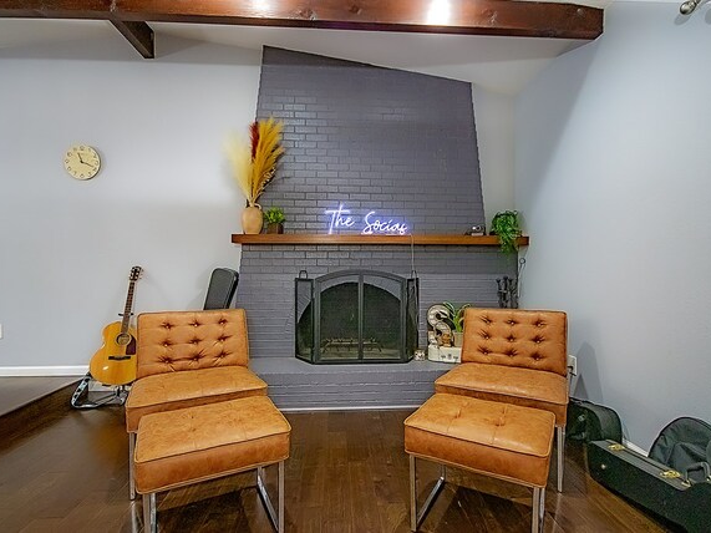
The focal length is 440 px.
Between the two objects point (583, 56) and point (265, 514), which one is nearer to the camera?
point (265, 514)

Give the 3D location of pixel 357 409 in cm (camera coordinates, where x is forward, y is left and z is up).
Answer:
(325, -2, -105)

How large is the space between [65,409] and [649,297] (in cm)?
387

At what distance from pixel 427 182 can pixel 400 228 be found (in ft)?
1.58

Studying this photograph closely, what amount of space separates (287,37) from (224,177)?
126 cm

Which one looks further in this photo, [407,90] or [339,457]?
[407,90]

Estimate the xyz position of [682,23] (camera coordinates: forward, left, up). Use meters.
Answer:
(2.03, -1.53, 1.14)

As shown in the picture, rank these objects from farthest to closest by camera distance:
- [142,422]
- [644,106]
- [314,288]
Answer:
[314,288] → [644,106] → [142,422]

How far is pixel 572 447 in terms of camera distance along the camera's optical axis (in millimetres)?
2544

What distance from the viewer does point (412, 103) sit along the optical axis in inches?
154

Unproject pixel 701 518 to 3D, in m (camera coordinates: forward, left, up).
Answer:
(1.56, -1.25, -0.91)

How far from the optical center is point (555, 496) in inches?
80.0

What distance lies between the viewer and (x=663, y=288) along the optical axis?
2.15m

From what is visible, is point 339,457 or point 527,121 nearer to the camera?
point 339,457

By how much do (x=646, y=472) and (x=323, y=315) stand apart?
8.03ft

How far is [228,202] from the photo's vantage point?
12.7 ft

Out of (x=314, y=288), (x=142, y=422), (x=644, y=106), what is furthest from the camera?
(x=314, y=288)

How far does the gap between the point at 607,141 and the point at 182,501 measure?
2.97 meters

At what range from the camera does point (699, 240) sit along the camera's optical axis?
194 centimetres

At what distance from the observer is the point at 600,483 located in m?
2.12

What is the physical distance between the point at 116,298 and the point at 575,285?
3.61 meters

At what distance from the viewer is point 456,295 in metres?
3.85

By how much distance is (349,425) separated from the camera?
9.63 ft
